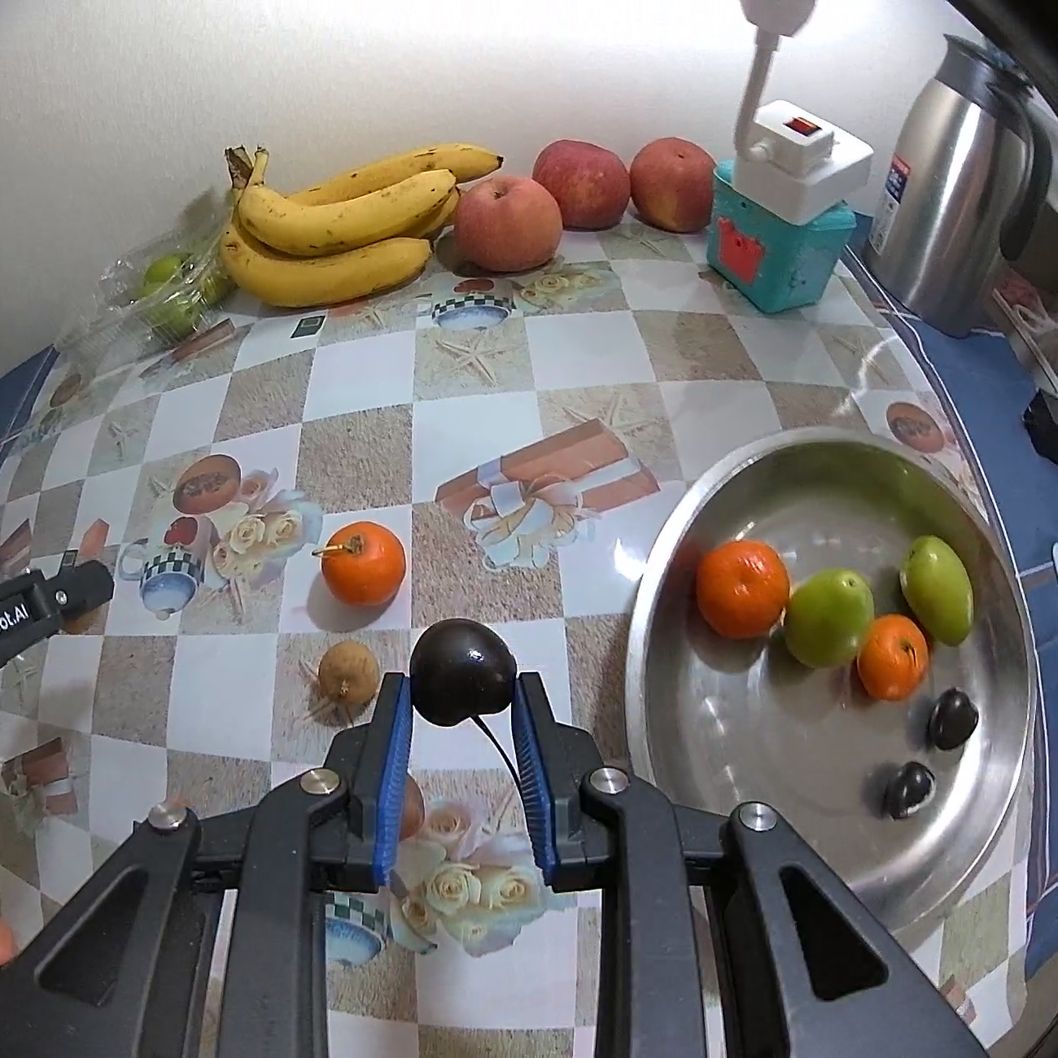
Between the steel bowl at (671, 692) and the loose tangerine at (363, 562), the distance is 13 cm.
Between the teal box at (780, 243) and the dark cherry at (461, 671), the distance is 29 cm.
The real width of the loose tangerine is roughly 3 cm.
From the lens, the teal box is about 20 cm away.
